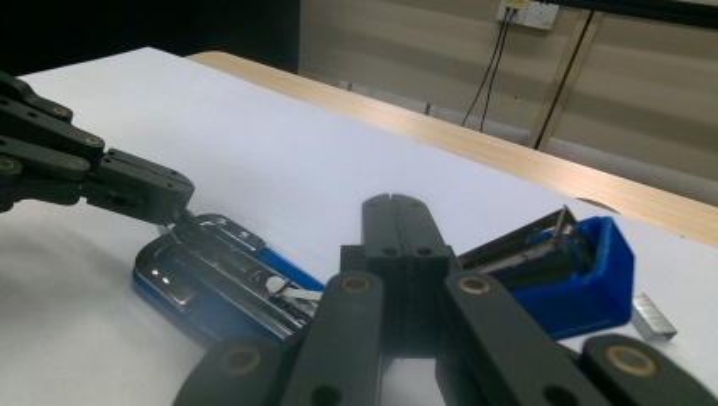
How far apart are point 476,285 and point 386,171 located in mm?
223

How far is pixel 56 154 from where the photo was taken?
14.6cm

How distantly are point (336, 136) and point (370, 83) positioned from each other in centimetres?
126.8

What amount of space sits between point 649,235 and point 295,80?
40.6 centimetres

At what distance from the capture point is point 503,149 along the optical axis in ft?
1.215

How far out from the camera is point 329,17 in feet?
4.757

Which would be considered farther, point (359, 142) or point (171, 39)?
point (171, 39)

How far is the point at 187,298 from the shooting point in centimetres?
16.5

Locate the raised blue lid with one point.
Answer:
(585, 271)

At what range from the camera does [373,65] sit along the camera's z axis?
4.807 feet

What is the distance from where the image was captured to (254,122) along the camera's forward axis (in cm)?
33.5

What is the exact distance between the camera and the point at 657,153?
117.5 centimetres

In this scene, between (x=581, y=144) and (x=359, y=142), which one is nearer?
(x=359, y=142)

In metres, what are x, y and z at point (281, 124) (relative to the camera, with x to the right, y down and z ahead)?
(-0.070, -0.071, 0.336)

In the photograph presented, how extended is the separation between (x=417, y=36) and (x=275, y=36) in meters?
0.520

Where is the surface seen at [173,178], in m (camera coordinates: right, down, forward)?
(-0.088, -0.011, 0.175)

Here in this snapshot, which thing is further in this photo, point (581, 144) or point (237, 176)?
point (581, 144)

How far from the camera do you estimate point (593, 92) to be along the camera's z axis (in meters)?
1.180
